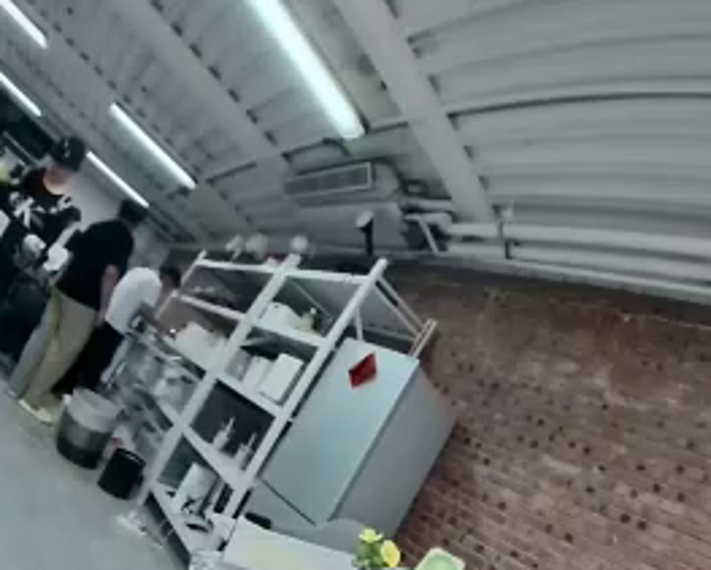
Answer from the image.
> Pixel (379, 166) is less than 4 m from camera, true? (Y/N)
Y
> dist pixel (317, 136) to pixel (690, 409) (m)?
3.29 m
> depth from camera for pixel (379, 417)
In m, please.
1.73 m
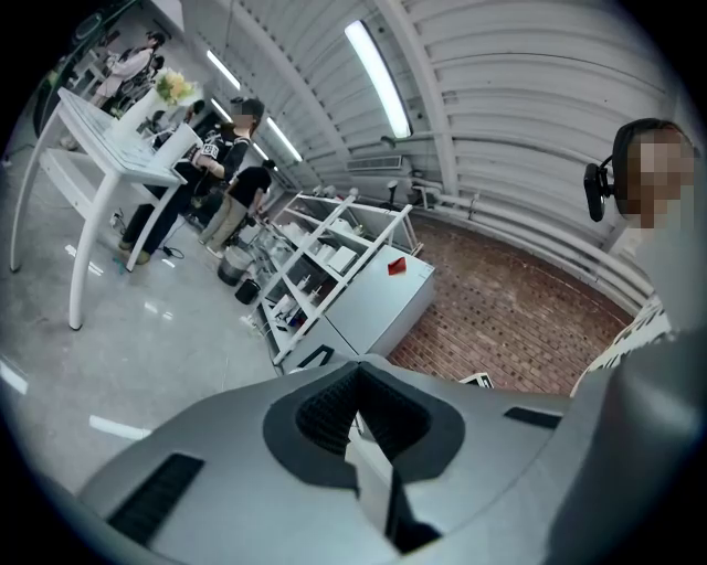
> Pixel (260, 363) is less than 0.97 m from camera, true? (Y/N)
N
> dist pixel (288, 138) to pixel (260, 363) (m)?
5.11 m
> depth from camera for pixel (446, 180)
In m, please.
1.72 m
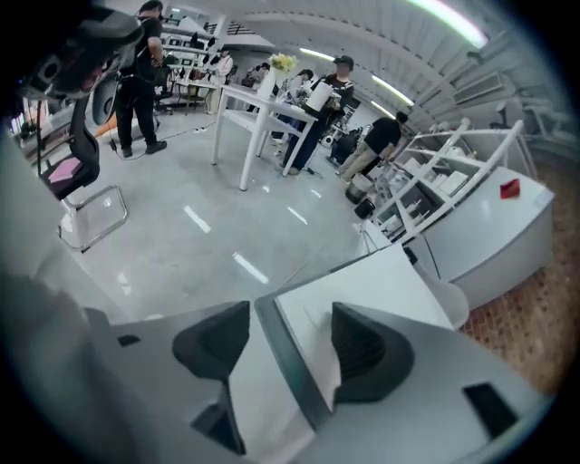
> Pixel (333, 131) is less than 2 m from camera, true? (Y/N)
N
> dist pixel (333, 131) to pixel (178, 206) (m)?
5.49 m
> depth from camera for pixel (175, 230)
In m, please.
0.76 m
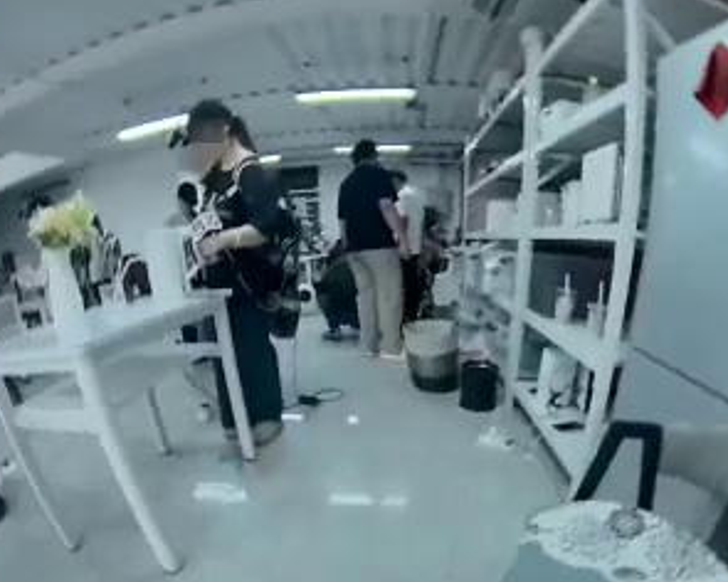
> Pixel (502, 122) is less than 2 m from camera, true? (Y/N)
N
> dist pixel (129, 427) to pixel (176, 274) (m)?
1.30 m
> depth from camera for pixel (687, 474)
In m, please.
0.54 m
